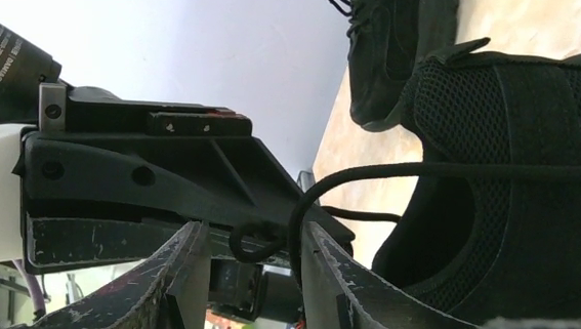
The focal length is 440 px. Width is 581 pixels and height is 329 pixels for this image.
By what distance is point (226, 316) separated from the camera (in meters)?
0.559

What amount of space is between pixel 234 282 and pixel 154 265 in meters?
0.464

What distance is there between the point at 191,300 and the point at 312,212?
0.077 metres

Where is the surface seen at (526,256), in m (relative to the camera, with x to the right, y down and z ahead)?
(0.065, 0.026, 0.126)

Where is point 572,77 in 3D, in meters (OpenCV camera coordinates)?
(0.082, -0.025, 0.133)

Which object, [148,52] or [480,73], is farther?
[148,52]

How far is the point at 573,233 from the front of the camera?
0.123 meters

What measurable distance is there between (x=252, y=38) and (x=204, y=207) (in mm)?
628

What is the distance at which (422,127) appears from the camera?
0.459ft

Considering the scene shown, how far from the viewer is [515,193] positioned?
0.410ft

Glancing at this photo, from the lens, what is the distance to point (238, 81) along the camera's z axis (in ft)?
2.559

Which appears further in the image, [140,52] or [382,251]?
[140,52]

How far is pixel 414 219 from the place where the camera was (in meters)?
0.190

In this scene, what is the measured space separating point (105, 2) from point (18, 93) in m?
0.569

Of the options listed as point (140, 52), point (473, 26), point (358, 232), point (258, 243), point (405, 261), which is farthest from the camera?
point (140, 52)

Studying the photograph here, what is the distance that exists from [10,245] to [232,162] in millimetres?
100

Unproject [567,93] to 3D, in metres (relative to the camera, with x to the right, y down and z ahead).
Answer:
(0.078, -0.020, 0.129)

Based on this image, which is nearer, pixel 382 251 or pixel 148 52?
pixel 382 251

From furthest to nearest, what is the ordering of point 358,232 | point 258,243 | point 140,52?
1. point 140,52
2. point 358,232
3. point 258,243

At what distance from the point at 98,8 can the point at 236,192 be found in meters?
0.661

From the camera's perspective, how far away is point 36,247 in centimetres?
16.6

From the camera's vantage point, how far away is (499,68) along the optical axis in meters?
0.136

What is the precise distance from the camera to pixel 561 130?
124mm
